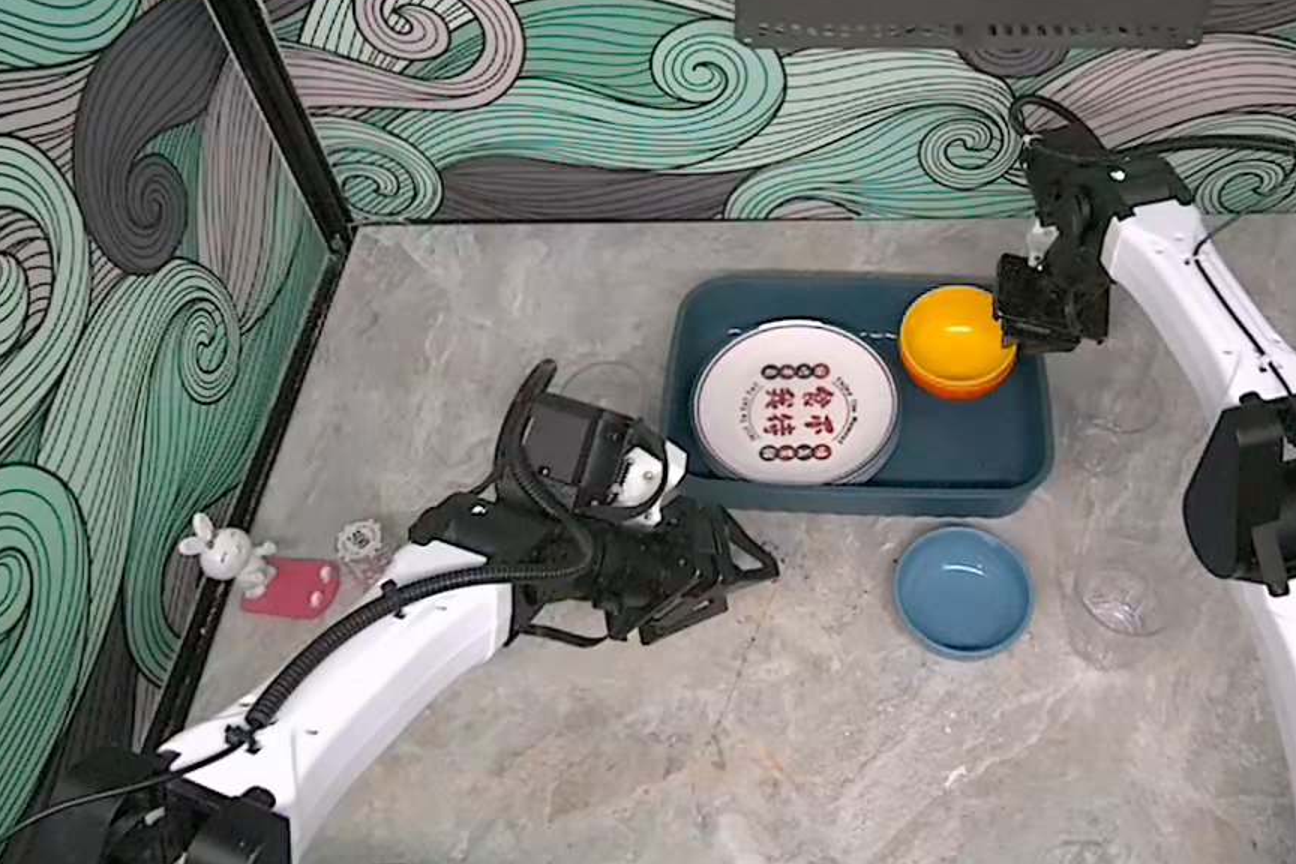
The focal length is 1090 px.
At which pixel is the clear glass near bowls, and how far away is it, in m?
(1124, 600), 0.931 m
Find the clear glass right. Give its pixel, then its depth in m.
(1110, 407), 1.066 m
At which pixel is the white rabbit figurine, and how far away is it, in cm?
(222, 551), 89.0 cm
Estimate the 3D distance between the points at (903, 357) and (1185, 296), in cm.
37.0
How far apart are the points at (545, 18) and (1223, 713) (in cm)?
88.1
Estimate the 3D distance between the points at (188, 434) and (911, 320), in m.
0.679
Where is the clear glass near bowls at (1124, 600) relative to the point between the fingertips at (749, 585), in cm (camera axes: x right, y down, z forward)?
31.5, 3.9, 10.6
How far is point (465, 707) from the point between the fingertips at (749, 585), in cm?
26.9
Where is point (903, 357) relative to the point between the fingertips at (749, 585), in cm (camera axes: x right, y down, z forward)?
13.7, -16.4, 23.1
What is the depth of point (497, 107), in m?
1.172
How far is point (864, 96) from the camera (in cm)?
115.6
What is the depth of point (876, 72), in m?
1.131
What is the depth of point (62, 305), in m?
0.834
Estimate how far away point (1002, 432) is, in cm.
104.3
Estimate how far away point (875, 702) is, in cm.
89.1
